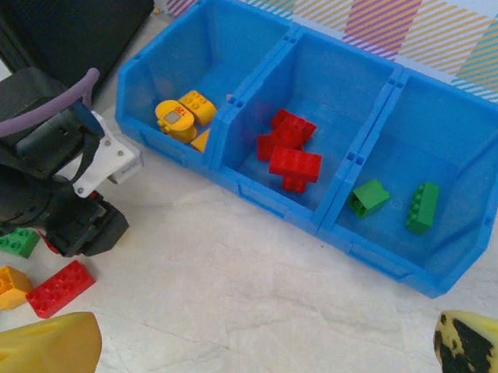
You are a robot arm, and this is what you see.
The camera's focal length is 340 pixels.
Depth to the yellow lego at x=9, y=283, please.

14.6 inches

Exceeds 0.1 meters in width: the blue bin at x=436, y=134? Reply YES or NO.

YES

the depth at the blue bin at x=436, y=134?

18.8 inches

